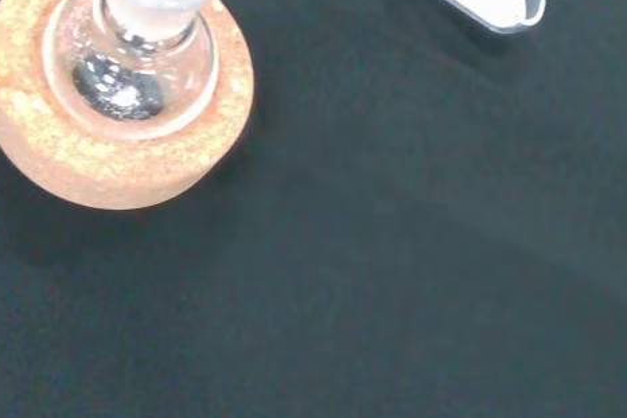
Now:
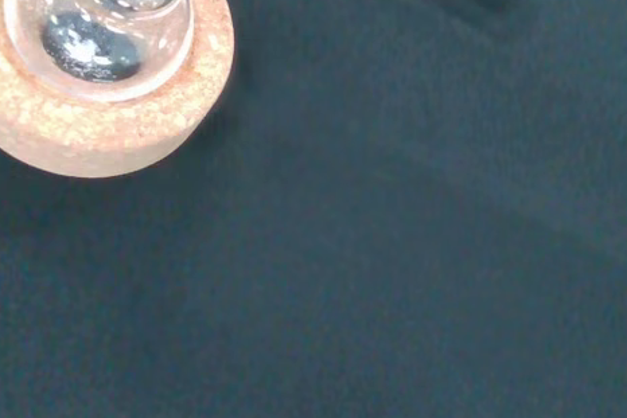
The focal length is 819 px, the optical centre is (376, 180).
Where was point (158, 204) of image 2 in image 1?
[178, 235]
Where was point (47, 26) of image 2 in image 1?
[82, 70]
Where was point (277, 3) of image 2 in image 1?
[290, 45]
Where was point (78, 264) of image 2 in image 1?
[104, 291]
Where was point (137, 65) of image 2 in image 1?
[165, 105]
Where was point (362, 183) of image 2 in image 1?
[368, 215]
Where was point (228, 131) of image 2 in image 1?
[243, 165]
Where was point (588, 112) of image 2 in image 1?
[580, 149]
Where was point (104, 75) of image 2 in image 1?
[134, 116]
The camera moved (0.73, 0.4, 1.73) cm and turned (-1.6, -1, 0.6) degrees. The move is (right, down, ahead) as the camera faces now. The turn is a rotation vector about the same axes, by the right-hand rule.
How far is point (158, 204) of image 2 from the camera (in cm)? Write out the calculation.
Same point in image 1: (178, 235)
Lens distortion: small
Without the rotation = (178, 235) rotated by (1.6, 1, -0.6) degrees = (194, 214)
Disparity in x = 194 - 158 = 36 px
Pixels from centre = 194 - 376 = -182 px
Depth = (focal length * move right - pixels from centre * move ahead) / disparity = (819 * 0.73 - (-182) * 1.73) / 36 = (597.87 - (-314.86)) / 36 = 912.73 / 36 = 25.4 cm
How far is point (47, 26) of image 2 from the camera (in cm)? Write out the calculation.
Same point in image 1: (82, 70)
Lens distortion: small
Without the rotation = (82, 70) rotated by (1.6, 1, -0.6) degrees = (96, 50)
Disparity in x = 96 - 47 = 49 px
Pixels from centre = 96 - 376 = -280 px
Depth = (focal length * move right - pixels from centre * move ahead) / disparity = (819 * 0.73 - (-280) * 1.73) / 49 = (597.87 - (-484.4)) / 49 = 1082.27 / 49 = 22.1 cm
